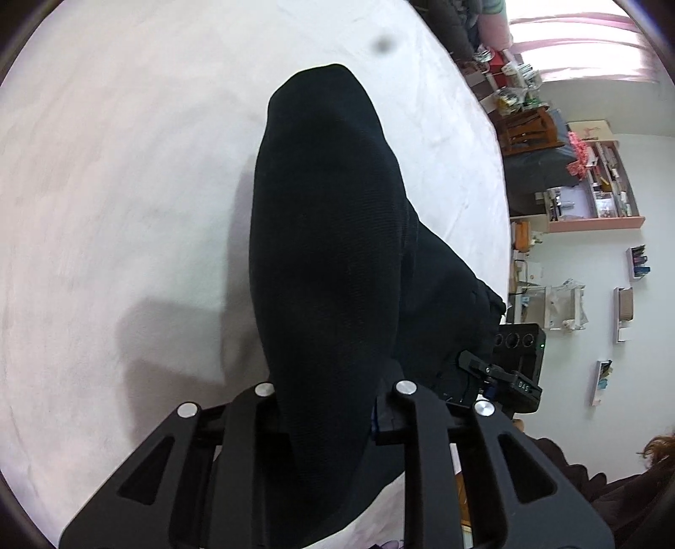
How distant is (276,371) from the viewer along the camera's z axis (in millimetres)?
72

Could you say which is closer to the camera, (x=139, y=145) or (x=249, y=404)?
(x=249, y=404)

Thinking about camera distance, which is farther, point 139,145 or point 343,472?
point 139,145

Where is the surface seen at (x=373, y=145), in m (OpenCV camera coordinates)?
(0.014, -0.046, 0.082)

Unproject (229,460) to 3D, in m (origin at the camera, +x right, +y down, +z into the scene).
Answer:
(-0.025, 0.043, 0.045)

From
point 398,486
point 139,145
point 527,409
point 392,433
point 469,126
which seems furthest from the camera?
point 469,126

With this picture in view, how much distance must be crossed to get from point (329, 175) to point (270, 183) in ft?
0.07

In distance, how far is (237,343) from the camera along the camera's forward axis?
155mm

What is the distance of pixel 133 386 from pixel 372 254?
0.477 feet

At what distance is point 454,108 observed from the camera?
1.759 ft

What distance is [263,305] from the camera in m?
0.08

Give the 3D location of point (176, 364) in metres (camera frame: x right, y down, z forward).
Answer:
(-0.093, 0.051, 0.125)

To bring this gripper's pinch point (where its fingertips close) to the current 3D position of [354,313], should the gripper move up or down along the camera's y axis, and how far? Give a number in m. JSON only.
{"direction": "up", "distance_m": 0.024}

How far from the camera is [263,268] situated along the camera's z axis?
77mm

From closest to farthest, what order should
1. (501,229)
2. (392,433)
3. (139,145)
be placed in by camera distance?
(392,433) < (139,145) < (501,229)

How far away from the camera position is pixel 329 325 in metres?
0.07

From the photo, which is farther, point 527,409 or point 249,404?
point 527,409

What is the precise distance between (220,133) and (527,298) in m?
2.51

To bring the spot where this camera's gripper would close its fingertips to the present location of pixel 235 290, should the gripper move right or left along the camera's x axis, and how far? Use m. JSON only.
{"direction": "left", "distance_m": 0.063}

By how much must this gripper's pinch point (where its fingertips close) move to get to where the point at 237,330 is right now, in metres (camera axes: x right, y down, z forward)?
(-0.063, 0.000, 0.025)

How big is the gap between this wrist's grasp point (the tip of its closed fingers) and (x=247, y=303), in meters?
0.07

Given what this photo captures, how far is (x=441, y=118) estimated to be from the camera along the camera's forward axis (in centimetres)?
44.0

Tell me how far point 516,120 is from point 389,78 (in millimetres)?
1783

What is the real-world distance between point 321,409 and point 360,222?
2.20 inches

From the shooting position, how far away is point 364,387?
0.07m

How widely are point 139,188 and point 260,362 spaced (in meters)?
0.14

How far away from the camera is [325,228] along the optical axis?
7.4 cm
